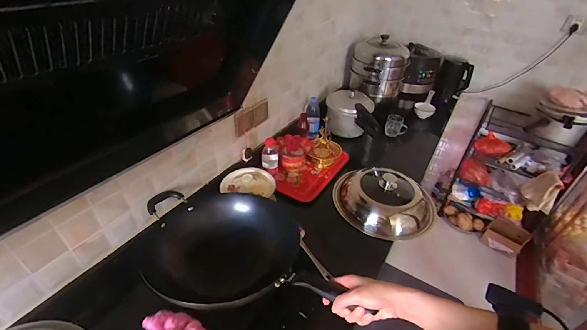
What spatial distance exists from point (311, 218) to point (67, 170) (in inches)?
25.96

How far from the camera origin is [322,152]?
1.20 meters

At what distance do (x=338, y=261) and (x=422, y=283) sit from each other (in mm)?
1152

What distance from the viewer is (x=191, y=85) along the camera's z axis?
1.07 metres

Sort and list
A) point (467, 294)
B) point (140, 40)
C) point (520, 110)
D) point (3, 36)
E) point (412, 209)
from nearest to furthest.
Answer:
point (3, 36)
point (140, 40)
point (412, 209)
point (520, 110)
point (467, 294)

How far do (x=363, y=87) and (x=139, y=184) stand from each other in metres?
1.21

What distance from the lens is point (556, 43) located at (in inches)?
65.94

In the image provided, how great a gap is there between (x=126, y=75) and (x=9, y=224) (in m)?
0.44

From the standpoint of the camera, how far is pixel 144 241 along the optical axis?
619mm

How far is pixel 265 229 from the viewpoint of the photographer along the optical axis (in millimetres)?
733

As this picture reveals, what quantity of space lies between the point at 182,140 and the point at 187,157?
2.29 inches

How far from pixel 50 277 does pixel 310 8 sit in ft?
3.62

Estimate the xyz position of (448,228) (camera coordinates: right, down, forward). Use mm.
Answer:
(1087, 443, 2035)

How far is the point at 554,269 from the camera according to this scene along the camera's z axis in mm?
1627

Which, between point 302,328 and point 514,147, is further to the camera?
point 514,147

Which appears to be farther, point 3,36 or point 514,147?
point 514,147

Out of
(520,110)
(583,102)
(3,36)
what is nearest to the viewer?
(3,36)

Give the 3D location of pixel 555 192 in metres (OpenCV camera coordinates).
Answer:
(1.386, 0.144, 1.539)

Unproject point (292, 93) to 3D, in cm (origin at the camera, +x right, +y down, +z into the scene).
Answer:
(-0.2, -30.4, 123.9)

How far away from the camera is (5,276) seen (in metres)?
0.56

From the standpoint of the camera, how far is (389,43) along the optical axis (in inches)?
57.28

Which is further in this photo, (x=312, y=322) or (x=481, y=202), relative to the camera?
(x=481, y=202)

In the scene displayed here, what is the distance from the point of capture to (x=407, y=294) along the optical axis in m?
0.47
